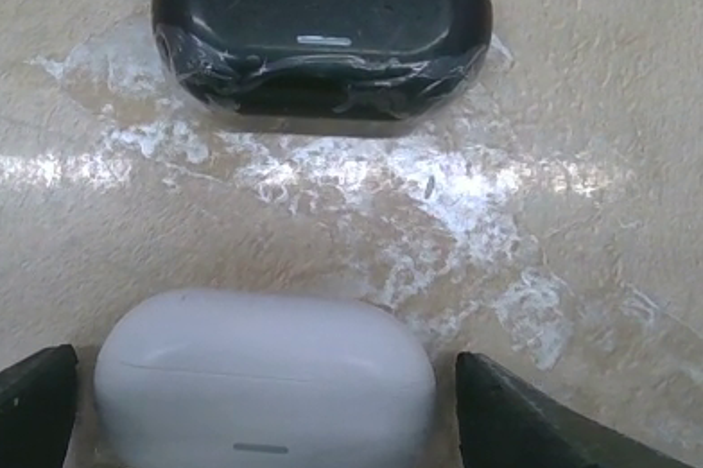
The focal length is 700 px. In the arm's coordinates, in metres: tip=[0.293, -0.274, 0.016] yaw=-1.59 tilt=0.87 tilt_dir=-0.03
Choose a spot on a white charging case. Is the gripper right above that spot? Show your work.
White charging case: at (228, 391)
Going straight down, the gripper lands at: (263, 368)
Gap right in the image ≈ -0.006 m
Gap up in the image ≈ -0.002 m
Image right, in the arm's axes = (cos(yaw), sin(yaw)) = (cos(-1.59), sin(-1.59)) = (-0.019, -1.000)
Image up, in the arm's axes = (-sin(yaw), cos(yaw)) = (1.000, -0.019)
Move = gap right · image right + gap up · image up = -0.006 · (-0.019, -1.000) + (-0.002) · (1.000, -0.019) = (-0.002, 0.006) m
New position = tip + move = (0.293, -0.274) + (-0.002, 0.006) = (0.291, -0.268) m
Distance to move = √((-0.002)² + 0.006²) = 0.006 m
Lined up (within 0.02 m)? 0.006 < 0.02, so yes
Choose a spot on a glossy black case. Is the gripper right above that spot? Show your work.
Glossy black case: at (284, 13)
Going straight down, the gripper lands at: (263, 368)
Gap right in the image ≈ 0.005 m
Gap up in the image ≈ 0.067 m
Image right, in the arm's axes = (cos(yaw), sin(yaw)) = (cos(-1.59), sin(-1.59)) = (-0.019, -1.000)
Image up, in the arm's axes = (-sin(yaw), cos(yaw)) = (1.000, -0.019)
Move = gap right · image right + gap up · image up = 0.005 · (-0.019, -1.000) + 0.067 · (1.000, -0.019) = (0.067, -0.006) m
New position = tip + move = (0.293, -0.274) + (0.067, -0.006) = (0.360, -0.280) m
Distance to move = √(0.067² + (-0.006)²) = 0.067 m
Lined up (within 0.02 m)? 0.067 ≥ 0.02, so no
